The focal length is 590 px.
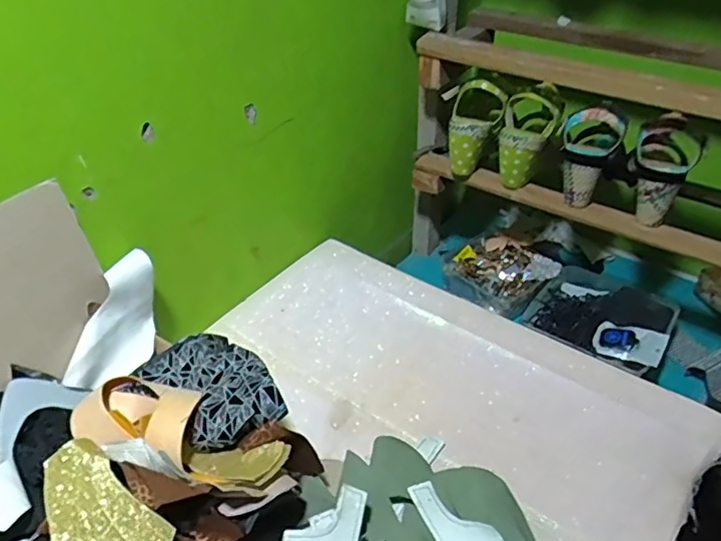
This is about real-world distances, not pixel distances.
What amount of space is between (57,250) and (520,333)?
56.3cm

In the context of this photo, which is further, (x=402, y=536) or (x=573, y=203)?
(x=573, y=203)

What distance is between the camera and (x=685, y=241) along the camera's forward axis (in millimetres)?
760

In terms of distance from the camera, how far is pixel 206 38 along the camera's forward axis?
65.5 cm

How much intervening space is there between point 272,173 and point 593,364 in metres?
0.493

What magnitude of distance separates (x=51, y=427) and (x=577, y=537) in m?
0.523

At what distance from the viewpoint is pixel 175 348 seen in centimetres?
60.5

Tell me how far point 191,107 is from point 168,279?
20.9 centimetres

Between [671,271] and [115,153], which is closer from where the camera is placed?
[115,153]

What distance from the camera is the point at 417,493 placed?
0.611 meters

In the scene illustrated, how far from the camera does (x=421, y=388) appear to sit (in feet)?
2.414

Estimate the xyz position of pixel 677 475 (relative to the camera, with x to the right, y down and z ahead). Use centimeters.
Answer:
(35.2, 22.7, 65.4)

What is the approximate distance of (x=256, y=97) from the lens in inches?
29.40

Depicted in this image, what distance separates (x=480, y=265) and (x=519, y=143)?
26.0cm

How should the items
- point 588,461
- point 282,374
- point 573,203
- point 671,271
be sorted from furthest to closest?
1. point 671,271
2. point 573,203
3. point 282,374
4. point 588,461

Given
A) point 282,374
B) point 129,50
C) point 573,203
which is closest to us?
point 129,50

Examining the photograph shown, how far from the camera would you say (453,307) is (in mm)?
826

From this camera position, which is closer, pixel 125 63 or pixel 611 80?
pixel 125 63

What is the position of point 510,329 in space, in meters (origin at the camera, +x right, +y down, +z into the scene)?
(0.202, 0.079, 0.794)

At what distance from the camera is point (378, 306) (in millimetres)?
846

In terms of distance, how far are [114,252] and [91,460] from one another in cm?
24.1

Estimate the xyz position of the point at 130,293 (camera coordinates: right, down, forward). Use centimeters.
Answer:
(-24.6, 2.4, 63.2)

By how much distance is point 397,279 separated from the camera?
879 mm
